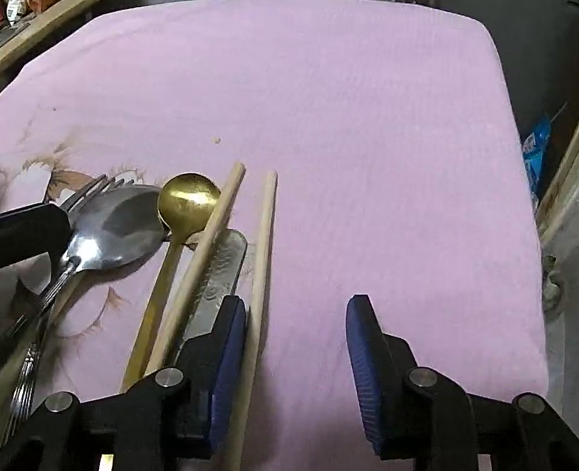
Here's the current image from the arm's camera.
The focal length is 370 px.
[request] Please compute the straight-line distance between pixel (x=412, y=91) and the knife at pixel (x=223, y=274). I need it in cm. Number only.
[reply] 15.3
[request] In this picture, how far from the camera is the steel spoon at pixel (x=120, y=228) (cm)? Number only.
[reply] 14.9
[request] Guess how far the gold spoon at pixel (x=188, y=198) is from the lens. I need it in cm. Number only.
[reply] 15.5
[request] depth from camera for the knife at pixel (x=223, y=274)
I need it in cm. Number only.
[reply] 14.2
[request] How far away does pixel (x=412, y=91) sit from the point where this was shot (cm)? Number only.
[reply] 20.1
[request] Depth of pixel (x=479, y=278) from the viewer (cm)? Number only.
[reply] 12.9
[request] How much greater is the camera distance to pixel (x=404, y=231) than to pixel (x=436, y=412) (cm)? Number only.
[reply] 7.9
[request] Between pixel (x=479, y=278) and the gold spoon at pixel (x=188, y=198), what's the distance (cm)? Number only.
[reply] 12.4
